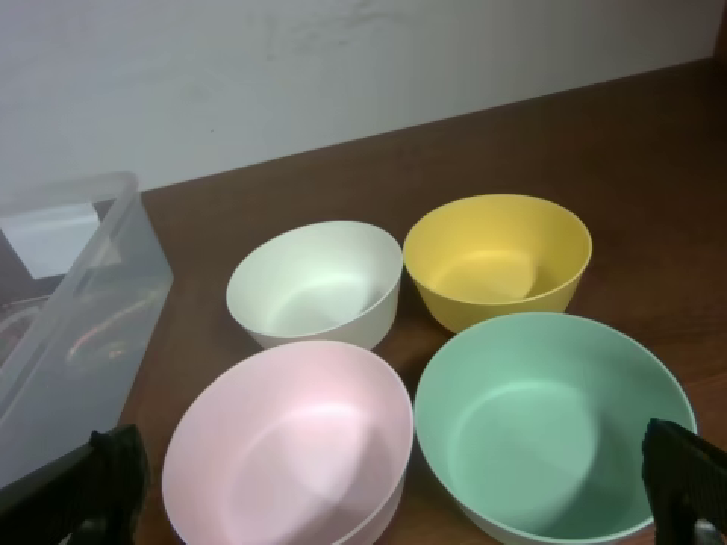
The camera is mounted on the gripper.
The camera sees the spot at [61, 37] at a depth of 499 millimetres.
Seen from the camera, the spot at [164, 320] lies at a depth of 396 millimetres.
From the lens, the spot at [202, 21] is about 511 millimetres away.
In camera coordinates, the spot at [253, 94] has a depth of 561 millimetres.
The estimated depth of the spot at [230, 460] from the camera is 272 millimetres.
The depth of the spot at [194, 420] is 259 millimetres.
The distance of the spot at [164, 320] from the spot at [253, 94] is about 293 millimetres.
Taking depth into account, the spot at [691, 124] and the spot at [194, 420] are 538 millimetres apart.
